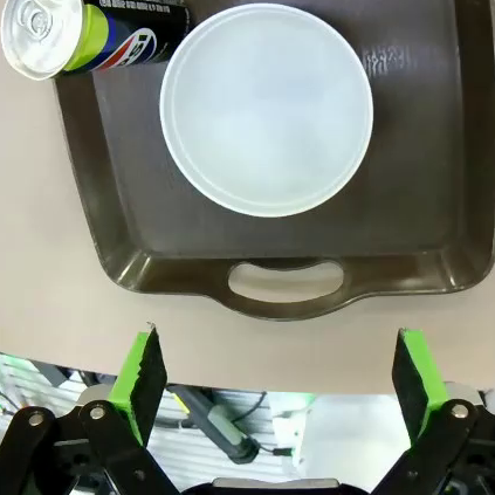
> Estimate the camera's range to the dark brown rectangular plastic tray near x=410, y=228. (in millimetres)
~275 mm
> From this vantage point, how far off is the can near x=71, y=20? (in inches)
~5.8 in
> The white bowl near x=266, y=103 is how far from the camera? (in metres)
~0.258 m
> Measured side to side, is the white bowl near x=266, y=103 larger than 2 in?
yes
